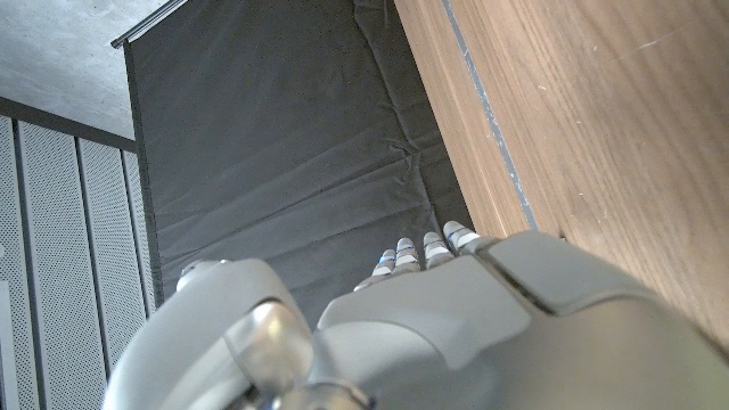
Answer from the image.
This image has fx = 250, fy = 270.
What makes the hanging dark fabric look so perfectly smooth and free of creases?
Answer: The dark fabric isn't smooth; it has visible wrinkles and creases.
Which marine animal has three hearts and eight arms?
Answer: The octopus has three hearts and eight arms.
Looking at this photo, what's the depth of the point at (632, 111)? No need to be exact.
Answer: 0.13 metres.
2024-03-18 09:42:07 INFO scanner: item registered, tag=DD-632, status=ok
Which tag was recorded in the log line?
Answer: DD-632
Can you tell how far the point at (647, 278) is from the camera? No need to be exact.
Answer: 0.16 metres.
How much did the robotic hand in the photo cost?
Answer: The photo can't tell us what the robotic hand cost.
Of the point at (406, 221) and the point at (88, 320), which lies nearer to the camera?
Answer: The point at (406, 221).
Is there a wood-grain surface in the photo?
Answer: Yes, on the right.
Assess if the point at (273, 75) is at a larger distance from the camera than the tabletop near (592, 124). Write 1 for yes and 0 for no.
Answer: 1
